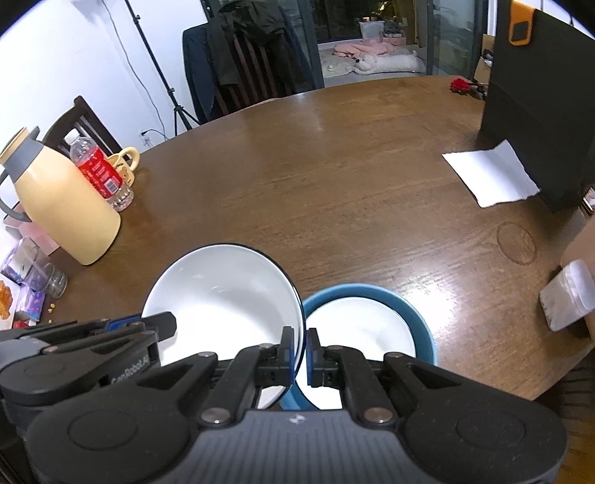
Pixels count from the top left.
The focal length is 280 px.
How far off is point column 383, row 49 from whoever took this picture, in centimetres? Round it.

235 centimetres

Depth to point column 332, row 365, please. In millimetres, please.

98 millimetres

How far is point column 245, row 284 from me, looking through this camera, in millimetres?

178 millimetres

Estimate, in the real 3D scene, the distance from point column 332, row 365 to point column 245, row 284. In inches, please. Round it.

4 inches

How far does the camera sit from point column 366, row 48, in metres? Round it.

2.32 metres

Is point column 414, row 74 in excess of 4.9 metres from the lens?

no

